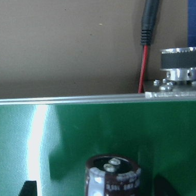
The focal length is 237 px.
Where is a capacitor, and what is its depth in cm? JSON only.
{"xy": [114, 191], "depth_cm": 11.8}
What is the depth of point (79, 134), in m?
0.150
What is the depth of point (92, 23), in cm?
20.2
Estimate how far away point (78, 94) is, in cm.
21.3
